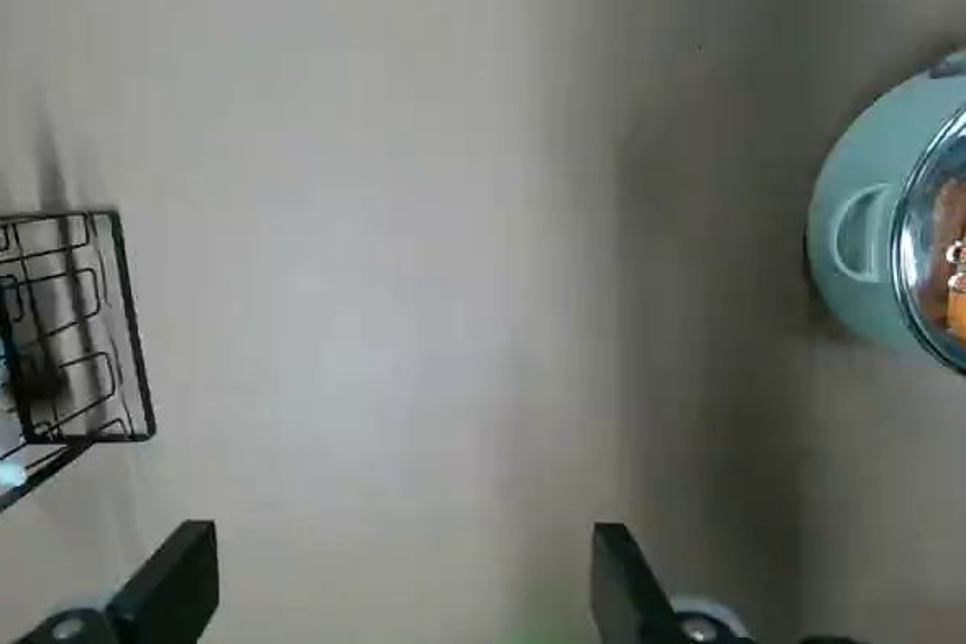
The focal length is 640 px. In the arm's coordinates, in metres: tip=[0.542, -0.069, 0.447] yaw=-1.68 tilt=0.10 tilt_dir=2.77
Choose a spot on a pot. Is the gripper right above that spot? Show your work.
Pot: at (901, 234)
Where the gripper would land: (454, 272)
Offset right in the image ≈ 0.313 m
Offset up in the image ≈ 0.045 m
Image right, in the arm's axes = (cos(yaw), sin(yaw)) = (cos(-1.68), sin(-1.68)) = (-0.109, -0.994)
Image up, in the arm's axes = (-sin(yaw), cos(yaw)) = (0.994, -0.109)
Move = offset right * image right + offset up * image up = 0.313 * (-0.109, -0.994) + 0.045 * (0.994, -0.109) = (0.011, -0.316) m
New position = tip + move = (0.542, -0.069) + (0.011, -0.316) = (0.553, -0.385) m
Length of the move = sqrt(0.011^2 + (-0.316)^2) = 0.316 m
Lined up (within 0.02 m)? 0.316 >= 0.02, so no
